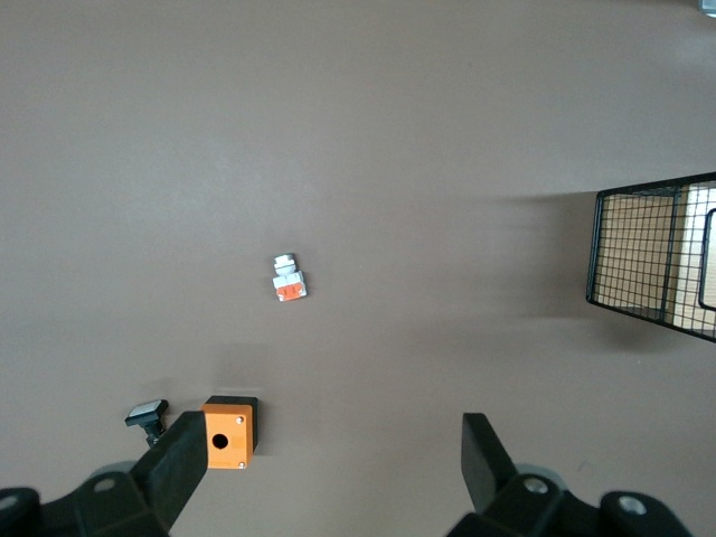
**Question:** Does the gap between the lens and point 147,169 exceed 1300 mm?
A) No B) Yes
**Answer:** A) No

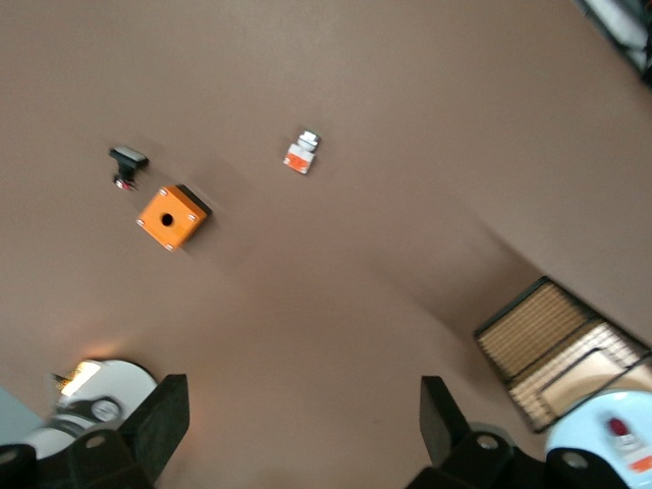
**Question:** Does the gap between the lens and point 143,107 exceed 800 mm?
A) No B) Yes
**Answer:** A) No

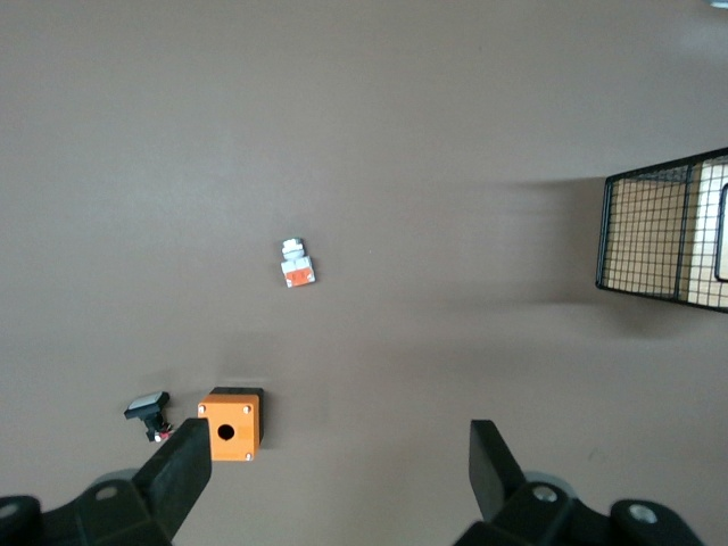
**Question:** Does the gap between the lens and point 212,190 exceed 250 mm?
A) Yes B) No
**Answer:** A) Yes

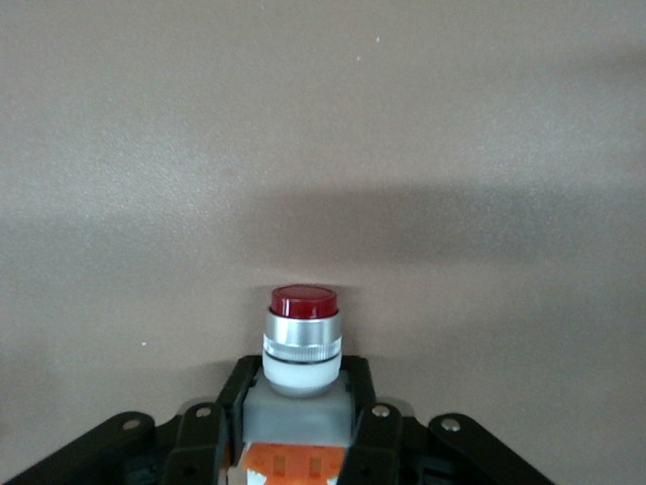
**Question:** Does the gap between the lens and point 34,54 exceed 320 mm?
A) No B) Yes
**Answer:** A) No

